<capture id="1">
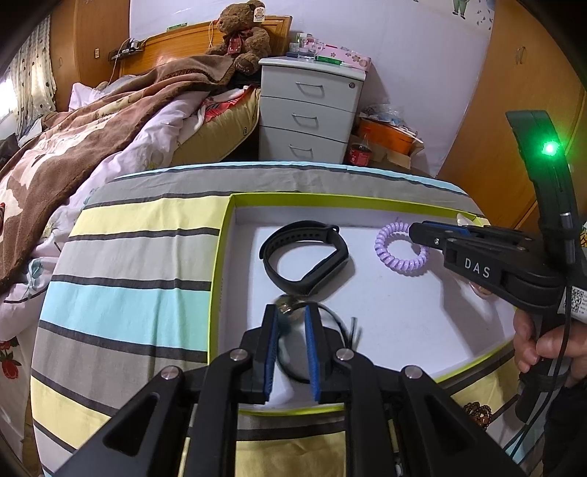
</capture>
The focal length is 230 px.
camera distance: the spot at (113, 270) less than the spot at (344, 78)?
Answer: yes
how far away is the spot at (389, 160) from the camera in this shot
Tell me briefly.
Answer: Roughly 97 cm.
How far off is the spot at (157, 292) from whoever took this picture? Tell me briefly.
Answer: About 15 cm.
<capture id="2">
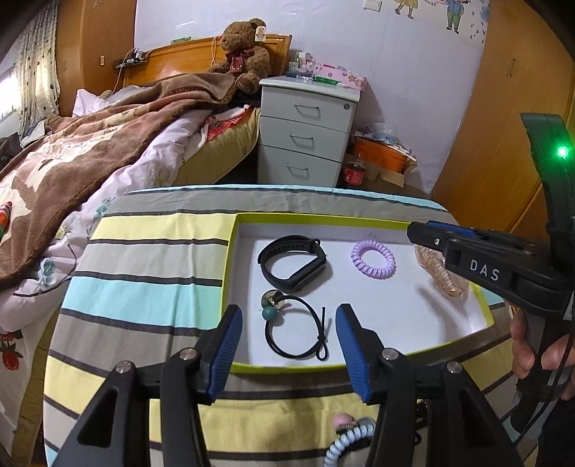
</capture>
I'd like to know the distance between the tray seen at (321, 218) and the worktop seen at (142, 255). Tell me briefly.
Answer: Just about 20 cm.
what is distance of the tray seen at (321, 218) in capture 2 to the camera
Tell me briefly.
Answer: 24 cm, roughly.
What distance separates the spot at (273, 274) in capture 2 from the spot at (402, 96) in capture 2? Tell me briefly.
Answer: Straight line: 132 cm.
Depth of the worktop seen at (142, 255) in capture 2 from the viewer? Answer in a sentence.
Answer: That's 22 cm.
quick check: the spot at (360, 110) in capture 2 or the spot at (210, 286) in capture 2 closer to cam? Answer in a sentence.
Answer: It's the spot at (210, 286) in capture 2.
